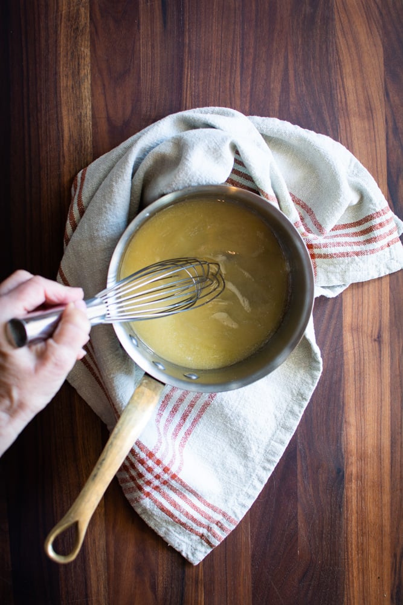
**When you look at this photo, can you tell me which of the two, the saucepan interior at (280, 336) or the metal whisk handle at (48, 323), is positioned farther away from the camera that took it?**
I'd go with the saucepan interior.

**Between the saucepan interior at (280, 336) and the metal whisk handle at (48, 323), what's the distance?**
22.1 cm or so.

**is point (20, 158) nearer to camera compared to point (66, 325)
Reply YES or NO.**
NO

